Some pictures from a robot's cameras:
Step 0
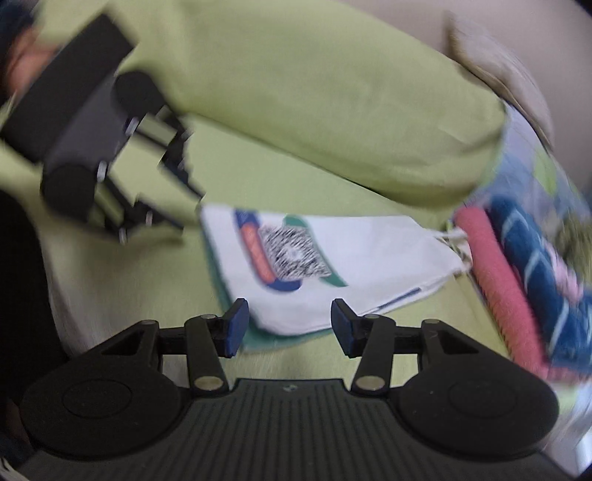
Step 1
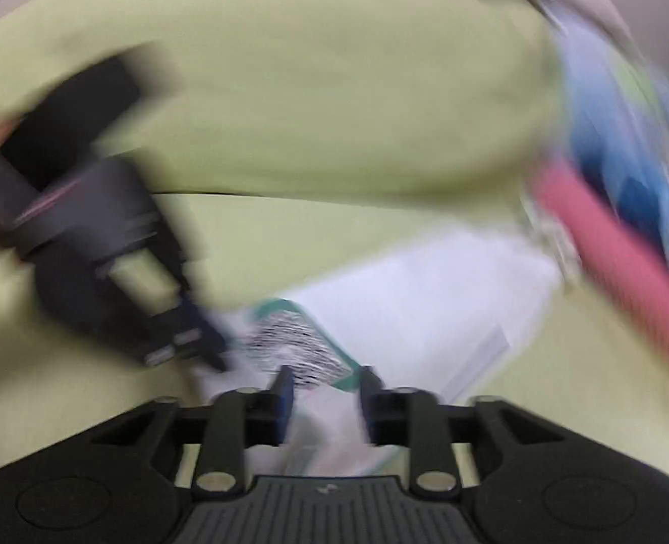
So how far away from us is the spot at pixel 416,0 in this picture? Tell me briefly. 46.8cm from the camera.
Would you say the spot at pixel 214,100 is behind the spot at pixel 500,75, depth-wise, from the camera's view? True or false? false
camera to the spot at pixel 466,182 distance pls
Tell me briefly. 65.4cm from the camera.
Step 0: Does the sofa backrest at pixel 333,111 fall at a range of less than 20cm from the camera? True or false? false
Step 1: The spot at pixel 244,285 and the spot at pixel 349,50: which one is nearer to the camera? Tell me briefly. Going with the spot at pixel 244,285.
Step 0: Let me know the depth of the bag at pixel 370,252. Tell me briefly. Looks like 35.8cm.
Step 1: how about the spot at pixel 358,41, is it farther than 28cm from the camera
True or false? true
